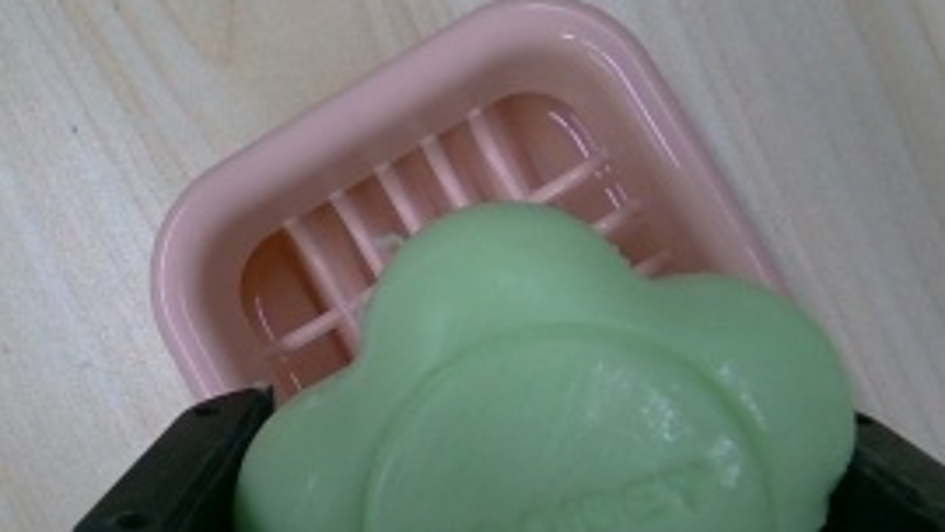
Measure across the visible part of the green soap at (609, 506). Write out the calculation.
Physical span ≈ 5.8 cm
Endpoints: (239, 493), (823, 514)
Span in pixels = √((823 − 239)² + (514 − 493)²) = 584 px
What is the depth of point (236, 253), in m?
0.119
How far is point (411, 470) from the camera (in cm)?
6.8
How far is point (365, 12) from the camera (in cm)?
14.5
